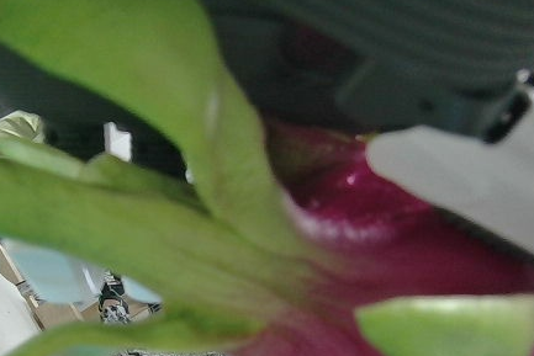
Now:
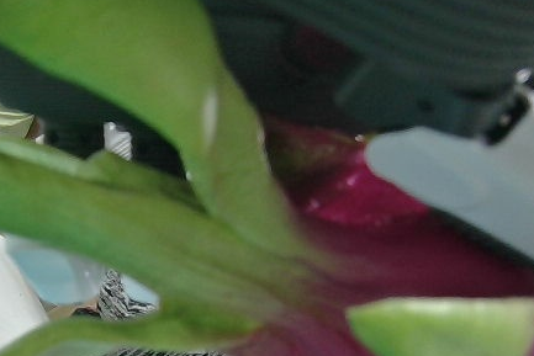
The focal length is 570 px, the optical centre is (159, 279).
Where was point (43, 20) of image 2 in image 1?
moved
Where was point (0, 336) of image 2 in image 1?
out of view
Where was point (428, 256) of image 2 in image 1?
moved
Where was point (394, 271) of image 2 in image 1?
moved
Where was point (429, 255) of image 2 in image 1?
moved
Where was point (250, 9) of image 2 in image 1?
on the gripper
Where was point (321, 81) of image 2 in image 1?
on the gripper
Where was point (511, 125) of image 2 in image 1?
on the gripper
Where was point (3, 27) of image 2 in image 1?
on the gripper
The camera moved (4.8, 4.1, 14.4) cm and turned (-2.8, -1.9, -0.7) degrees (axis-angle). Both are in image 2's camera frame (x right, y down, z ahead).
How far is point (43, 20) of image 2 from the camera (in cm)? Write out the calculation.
Same point in image 1: it moved, so can't triangulate
Depth: about 7.3 cm
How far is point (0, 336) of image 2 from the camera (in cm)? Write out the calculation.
Same point in image 1: out of view, so can't triangulate
Depth: about 90.3 cm
